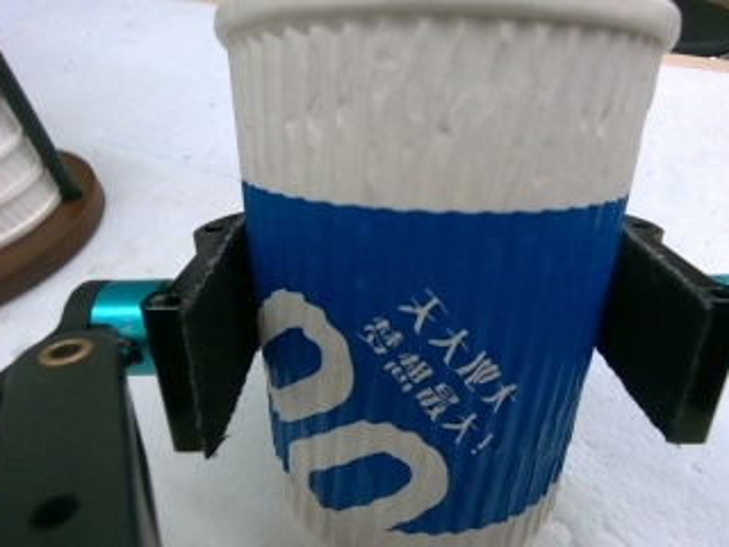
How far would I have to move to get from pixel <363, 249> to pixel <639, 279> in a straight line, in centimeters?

My estimate is 5.0 cm.

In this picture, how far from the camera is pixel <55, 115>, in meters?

The camera is 0.292 m from pixel <55, 115>.

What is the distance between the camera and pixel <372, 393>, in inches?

Looks like 2.8 in.

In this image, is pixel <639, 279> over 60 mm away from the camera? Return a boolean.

True

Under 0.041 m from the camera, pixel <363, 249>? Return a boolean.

False

